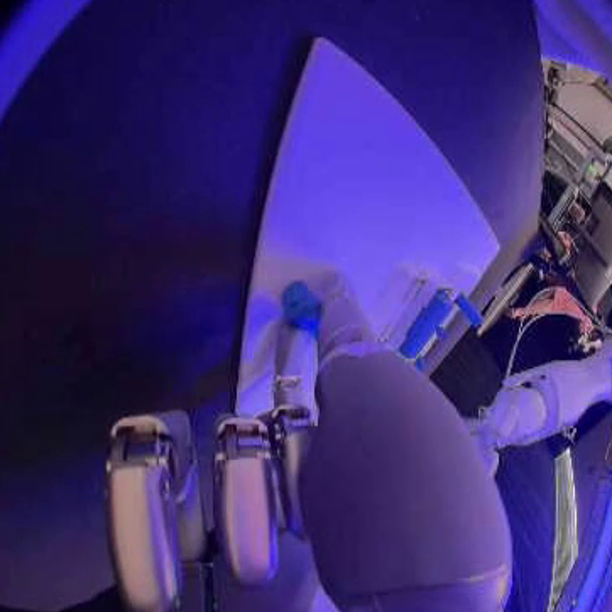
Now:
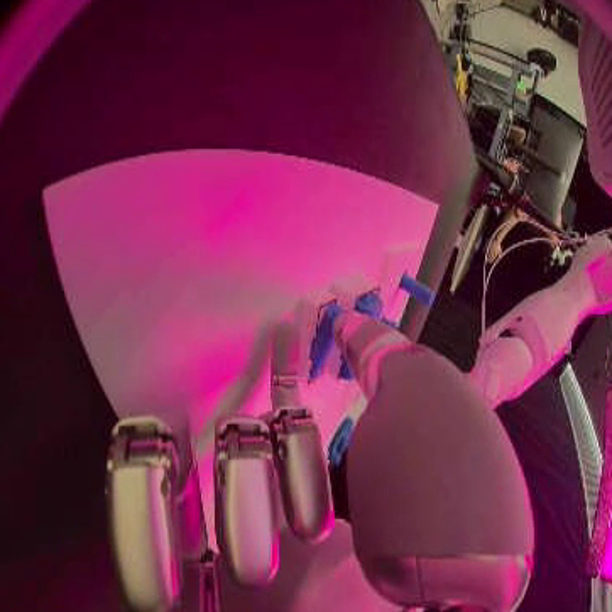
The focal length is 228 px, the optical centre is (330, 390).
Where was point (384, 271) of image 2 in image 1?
[450, 280]
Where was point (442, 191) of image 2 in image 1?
[506, 235]
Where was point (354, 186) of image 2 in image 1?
[460, 198]
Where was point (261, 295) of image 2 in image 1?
[384, 242]
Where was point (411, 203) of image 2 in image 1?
[484, 233]
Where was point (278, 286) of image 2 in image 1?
[394, 244]
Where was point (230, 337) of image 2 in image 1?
[353, 262]
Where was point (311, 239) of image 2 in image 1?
[425, 222]
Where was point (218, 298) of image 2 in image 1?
[363, 223]
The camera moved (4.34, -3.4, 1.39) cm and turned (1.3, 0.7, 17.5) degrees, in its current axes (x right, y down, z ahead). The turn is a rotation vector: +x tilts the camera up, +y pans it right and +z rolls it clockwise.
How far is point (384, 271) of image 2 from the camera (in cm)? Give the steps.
Same point in image 1: (450, 280)
Lens distortion: too large to triangulate
Estimated depth ≈ 22.3 cm
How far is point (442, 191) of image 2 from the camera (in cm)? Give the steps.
Same point in image 1: (506, 235)
Lens distortion: too large to triangulate
Estimated depth ≈ 26.5 cm
